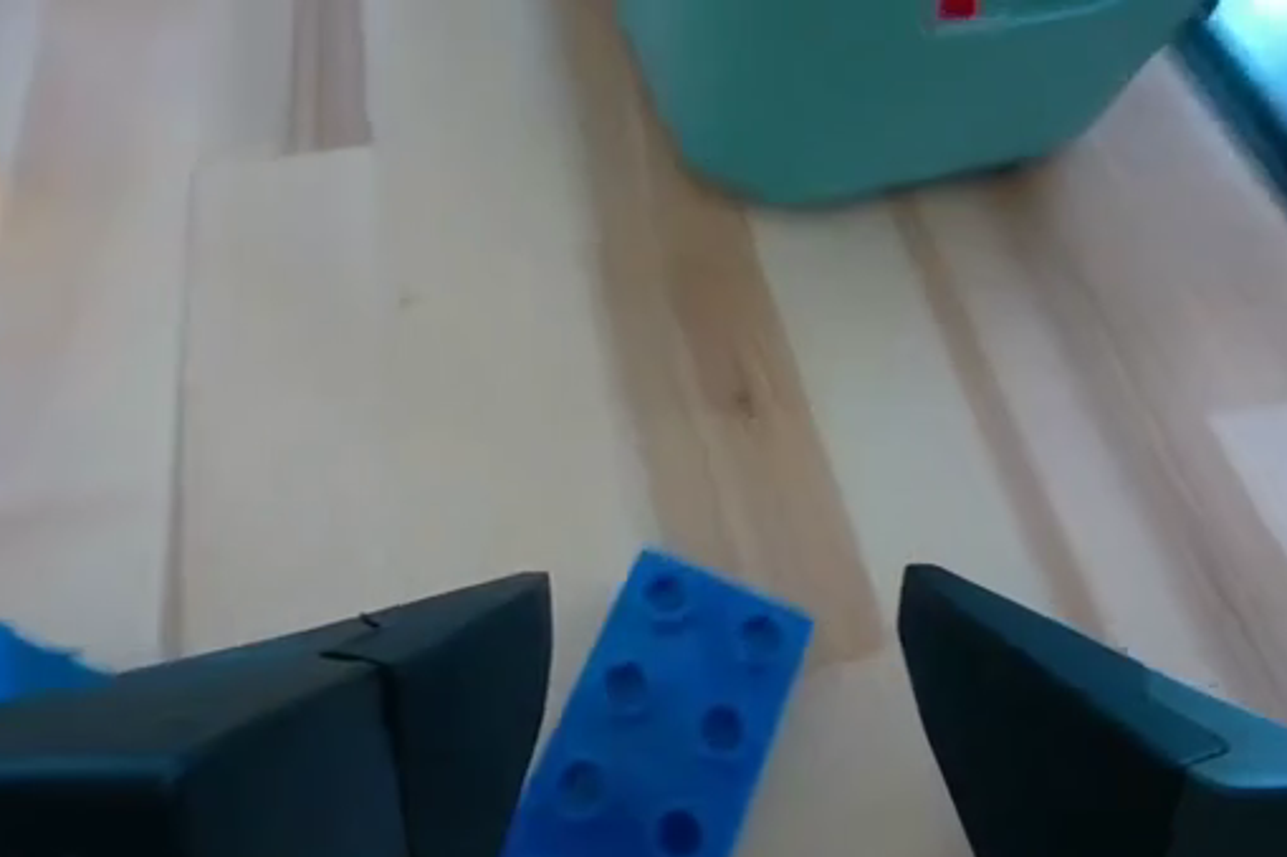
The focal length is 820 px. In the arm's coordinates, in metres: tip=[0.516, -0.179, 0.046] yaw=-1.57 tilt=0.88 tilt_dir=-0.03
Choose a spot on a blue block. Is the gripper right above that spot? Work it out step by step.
Blue block: pixel (656, 736)
Where the gripper would land: (705, 670)
Gap right in the picture ≈ -0.008 m
Gap up in the picture ≈ -0.010 m
Picture right, in the arm's axes = (cos(yaw), sin(yaw)) = (cos(-1.57), sin(-1.57)) = (0.001, -1.000)
Picture up, in the arm's axes = (-sin(yaw), cos(yaw)) = (1.000, 0.001)
Move = gap right * picture right + gap up * picture up = -0.008 * (0.001, -1.000) + (-0.010) * (1.000, 0.001) = (-0.010, 0.008) m
Goal = tip + move = (0.516, -0.179) + (-0.010, 0.008) = (0.506, -0.171) m
Distance to move = sqrt((-0.010)^2 + 0.008^2) = 0.013 m
Lined up (within 0.02 m)? 0.013 < 0.02, so yes
